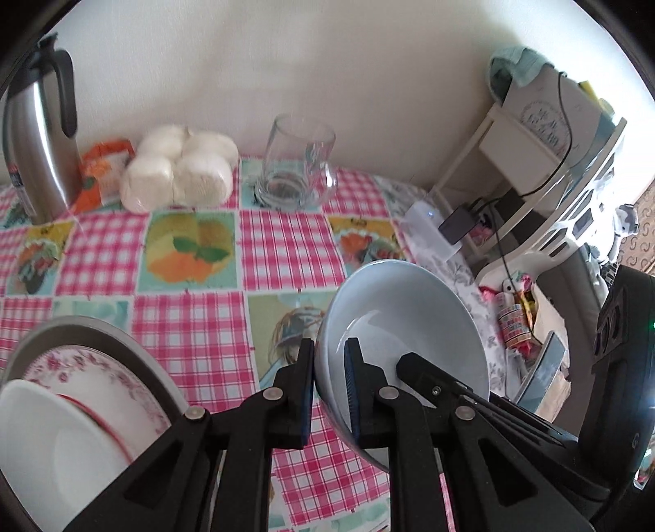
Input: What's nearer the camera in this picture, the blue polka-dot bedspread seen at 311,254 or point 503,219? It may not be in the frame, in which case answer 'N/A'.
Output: N/A
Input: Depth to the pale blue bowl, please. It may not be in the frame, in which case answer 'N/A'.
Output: It's 15.5cm away.
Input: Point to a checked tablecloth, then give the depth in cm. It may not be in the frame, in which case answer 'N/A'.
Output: 278,242, 30.4cm
